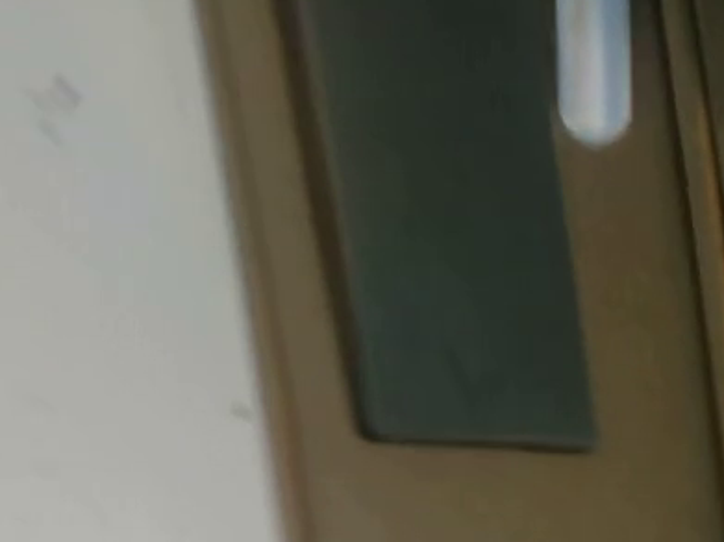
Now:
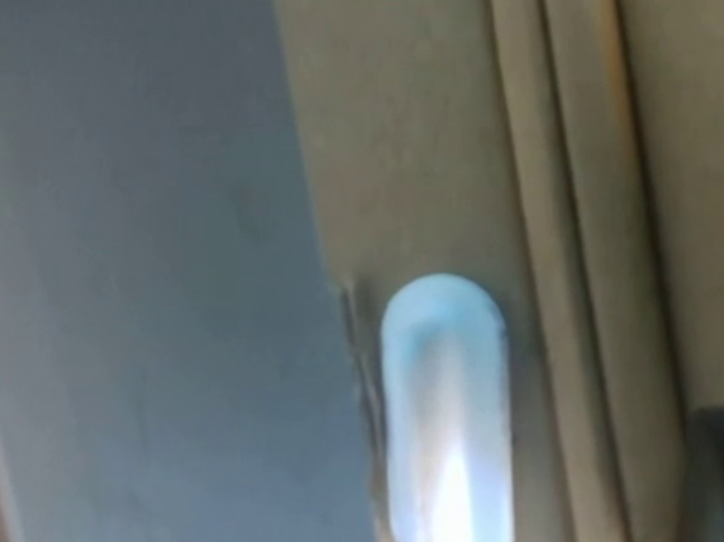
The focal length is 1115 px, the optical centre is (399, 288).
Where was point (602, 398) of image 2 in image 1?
[665, 30]
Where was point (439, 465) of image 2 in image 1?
[570, 71]
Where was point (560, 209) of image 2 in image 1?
out of view
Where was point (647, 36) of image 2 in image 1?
out of view
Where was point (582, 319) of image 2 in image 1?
out of view
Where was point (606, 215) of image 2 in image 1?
out of view
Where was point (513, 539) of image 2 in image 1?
[613, 118]
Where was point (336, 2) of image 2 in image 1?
out of view
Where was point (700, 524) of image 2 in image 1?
on the gripper
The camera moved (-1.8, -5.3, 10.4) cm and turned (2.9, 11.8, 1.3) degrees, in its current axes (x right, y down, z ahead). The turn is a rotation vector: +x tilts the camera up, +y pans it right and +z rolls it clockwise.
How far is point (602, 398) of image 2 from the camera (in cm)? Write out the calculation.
Match in image 1: (665, 30)
Lens distortion: small
With the camera's turn undone = (665, 30) rotated by (-2.9, -11.8, -1.3) degrees = (424, 92)
Disparity in y = 92 - 398 = -306 px
Pixels from centre = 92 - 288 = -196 px
Depth = (focal length · move down - pixels from centre · move ahead) / disparity = (1115 · (-5.3) - (-196) · 10.4) / (-306) = (-5909.5 - (-2038.4)) / (-306) = -3871.1 / (-306) = 12.7 cm
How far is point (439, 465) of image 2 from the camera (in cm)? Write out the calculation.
Match in image 1: (570, 71)
Lens distortion: small
With the camera's turn undone = (570, 71) rotated by (-2.9, -11.8, -1.3) degrees = (334, 130)
Disparity in y = 130 - 465 = -335 px
Pixels from centre = 130 - 288 = -158 px
Depth = (focal length · move down - pixels from centre · move ahead) / disparity = (1115 · (-5.3) - (-158) · 10.4) / (-335) = (-5909.5 - (-1643.2)) / (-335) = -4266.3 / (-335) = 12.7 cm
